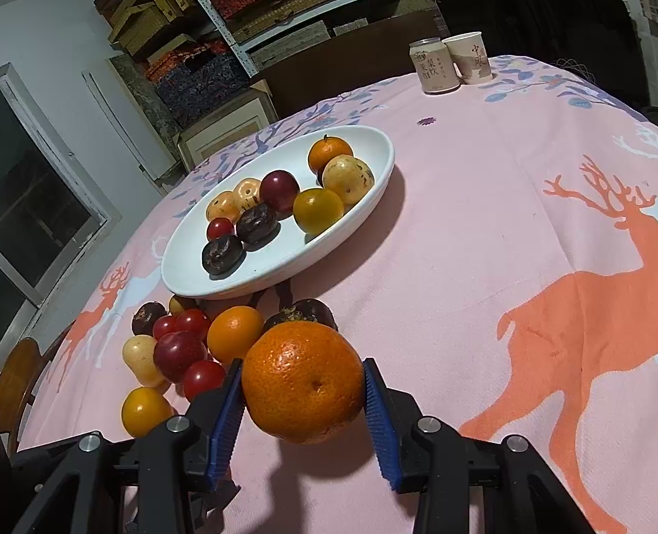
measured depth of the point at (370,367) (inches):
4.3
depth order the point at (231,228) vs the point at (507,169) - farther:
point at (231,228)
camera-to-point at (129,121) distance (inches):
50.8
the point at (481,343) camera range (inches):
5.2
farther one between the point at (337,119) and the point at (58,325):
point at (58,325)
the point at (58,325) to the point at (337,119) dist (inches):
51.7
